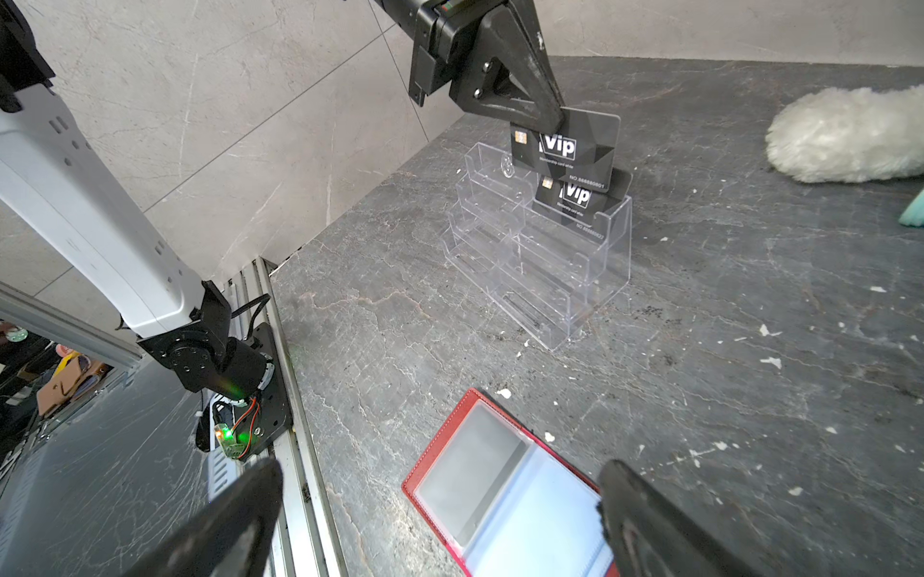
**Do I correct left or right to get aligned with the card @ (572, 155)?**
right

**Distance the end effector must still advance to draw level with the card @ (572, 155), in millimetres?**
roughly 195 mm

